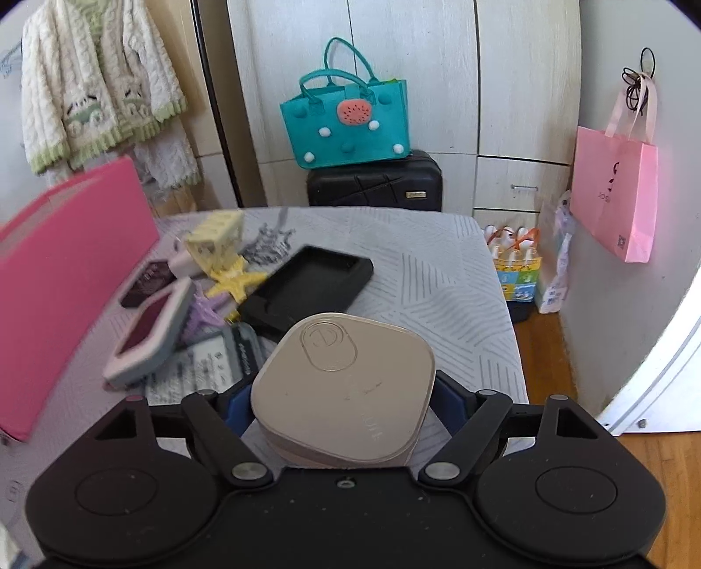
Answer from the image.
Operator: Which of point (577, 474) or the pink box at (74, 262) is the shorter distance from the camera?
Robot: Point (577, 474) is closer to the camera.
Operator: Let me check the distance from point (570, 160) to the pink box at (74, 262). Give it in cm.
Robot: It comes to 126.8 cm.
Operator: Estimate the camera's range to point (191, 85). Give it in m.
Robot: 0.878 m.
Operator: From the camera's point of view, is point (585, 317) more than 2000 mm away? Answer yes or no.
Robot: no
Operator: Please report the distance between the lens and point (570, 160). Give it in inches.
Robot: It's about 33.1 in away.
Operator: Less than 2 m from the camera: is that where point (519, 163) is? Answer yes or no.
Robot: yes
